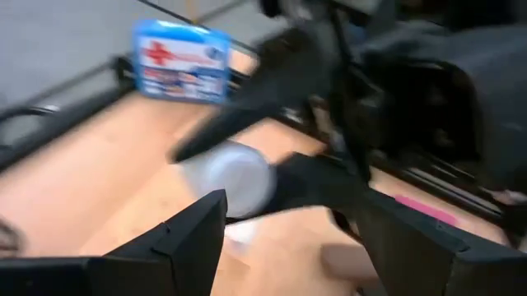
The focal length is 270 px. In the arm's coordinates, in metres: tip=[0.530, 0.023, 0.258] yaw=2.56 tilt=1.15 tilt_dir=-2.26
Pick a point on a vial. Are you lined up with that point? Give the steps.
Vial: at (230, 178)
Spot straight below the gripper: below the image
Error right in the image ≈ -0.024 m
Error up in the image ≈ 0.012 m
Image right, in the arm's axes = (cos(yaw), sin(yaw)) = (cos(2.56), sin(2.56)) = (-0.836, 0.549)
Image up, in the arm's axes = (-sin(yaw), cos(yaw)) = (-0.549, -0.836)
Move = error right × image right + error up × image up = -0.024 × (-0.836, 0.549) + 0.012 × (-0.549, -0.836) = (0.013, -0.023) m
New position = tip + move = (0.530, 0.023) + (0.013, -0.023) = (0.543, 0.000) m
Length of the move = √(0.013² + (-0.023)²) = 0.026 m
Lined up (within 0.02 m)? 0.026 ≥ 0.02, so no
